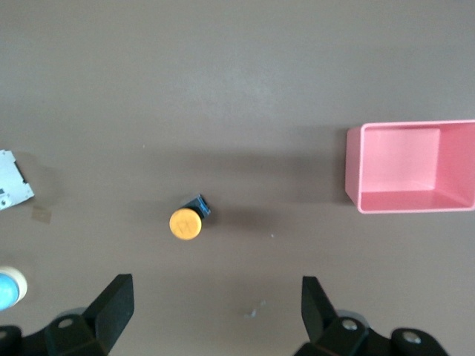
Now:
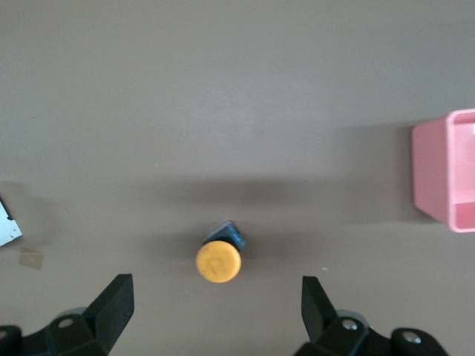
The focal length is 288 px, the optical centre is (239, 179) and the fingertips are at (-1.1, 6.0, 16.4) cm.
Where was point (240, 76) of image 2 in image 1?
[214, 78]
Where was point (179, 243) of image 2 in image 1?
[158, 209]
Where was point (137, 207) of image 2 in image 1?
[127, 178]
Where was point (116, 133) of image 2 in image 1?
[111, 118]
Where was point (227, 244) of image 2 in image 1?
[193, 212]
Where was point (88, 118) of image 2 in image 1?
[88, 104]
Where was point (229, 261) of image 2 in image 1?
[193, 224]
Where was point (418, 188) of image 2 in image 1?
[347, 178]
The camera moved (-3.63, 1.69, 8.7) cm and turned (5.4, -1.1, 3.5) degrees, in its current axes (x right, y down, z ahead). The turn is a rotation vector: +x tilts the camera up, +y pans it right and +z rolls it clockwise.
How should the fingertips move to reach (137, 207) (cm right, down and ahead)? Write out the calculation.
Same point in image 1: (127, 178)
Lens distortion: small
Without the rotation = (127, 178) rotated by (-5.4, 1.1, -3.5) degrees = (134, 212)
Disparity in y = 212 - 207 = 5 px, too small to triangulate
Depth by eye: about 33.5 cm
Right of the camera = (x - centre x) * depth / focal length = (137 - 239) * 33.5 / 288 = -11.9 cm
Down from the camera = (y - centre y) * depth / focal length = (207 - 179) * 33.5 / 288 = 3.3 cm
From the fingertips = (right, down, depth) - fingertips = (-11.9, 3.3, 33.5) - (-1.1, 6.0, 16.4) = (-10.8, -2.7, 17.1) cm
If I closed now, would that point be between the fingertips? no
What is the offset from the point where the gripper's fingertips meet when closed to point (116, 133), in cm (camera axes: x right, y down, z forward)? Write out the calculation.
Same point in image 1: (111, 118)
Lens distortion: small
Without the rotation = (111, 118) rotated by (-5.4, 1.1, -3.5) degrees = (117, 154)
Disparity in y = 154 - 133 = 21 px
Pixels from centre = 154 - 179 = -25 px
Depth = (focal length * move down - pixels from centre * move ahead) / disparity = (288 * 1.69 - (-25) * 8.7) / 21 = (486.72 - (-217.5)) / 21 = 704.22 / 21 = 33.5 cm
Right of the camera = (x - centre x) * depth / focal length = (116 - 239) * 33.5 / 288 = -14.3 cm
Down from the camera = (y - centre y) * depth / focal length = (133 - 179) * 33.5 / 288 = -5.4 cm
From the fingertips = (right, down, depth) - fingertips = (-14.3, -5.4, 33.5) - (-1.1, 6.0, 16.4) = (-13.2, -11.4, 17.1) cm
If I closed now, would that point be between the fingertips? no
